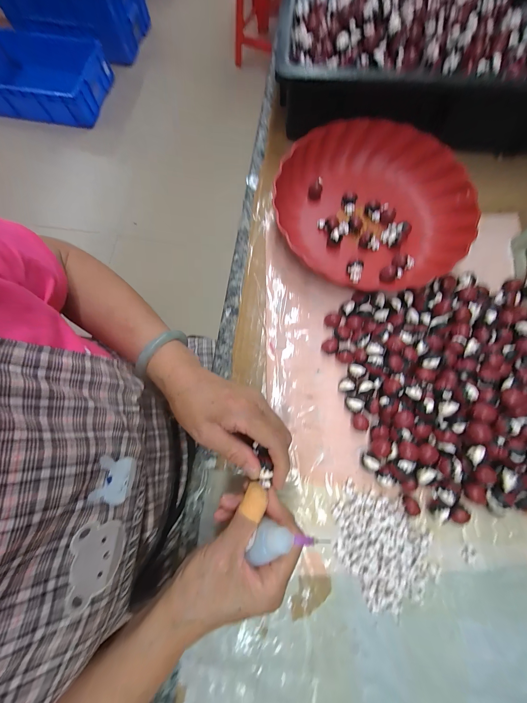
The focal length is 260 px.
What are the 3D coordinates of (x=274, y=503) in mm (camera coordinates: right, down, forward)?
(9, 127, 215)

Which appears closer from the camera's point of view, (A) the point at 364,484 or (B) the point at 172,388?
(B) the point at 172,388

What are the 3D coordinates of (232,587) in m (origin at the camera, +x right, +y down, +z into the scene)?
(-0.022, 0.170, 0.185)

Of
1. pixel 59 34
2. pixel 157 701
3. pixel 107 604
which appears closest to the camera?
pixel 107 604

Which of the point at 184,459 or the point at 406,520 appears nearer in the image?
the point at 406,520

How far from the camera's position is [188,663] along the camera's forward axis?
0.247 m

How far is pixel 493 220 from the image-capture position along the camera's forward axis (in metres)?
0.359

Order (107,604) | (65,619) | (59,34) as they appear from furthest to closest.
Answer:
(59,34) → (107,604) → (65,619)

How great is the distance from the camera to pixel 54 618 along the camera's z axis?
15.6 cm

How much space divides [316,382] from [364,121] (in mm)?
358

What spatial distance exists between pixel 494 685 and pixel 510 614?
2.44 inches

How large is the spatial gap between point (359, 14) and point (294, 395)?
53.6 centimetres

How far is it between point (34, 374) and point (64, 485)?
7.4 cm

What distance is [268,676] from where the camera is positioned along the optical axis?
24.2cm

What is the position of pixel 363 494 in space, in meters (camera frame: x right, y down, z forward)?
(0.106, 0.151, 0.273)

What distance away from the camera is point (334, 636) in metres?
0.248

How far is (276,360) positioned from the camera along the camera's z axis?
31.2 cm

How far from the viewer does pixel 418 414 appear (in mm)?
273

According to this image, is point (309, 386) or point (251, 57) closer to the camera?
point (309, 386)

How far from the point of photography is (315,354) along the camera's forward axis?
0.316 meters

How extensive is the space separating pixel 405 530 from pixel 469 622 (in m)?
0.107

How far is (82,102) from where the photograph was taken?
1.439 m

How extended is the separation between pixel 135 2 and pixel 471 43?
96.44 inches
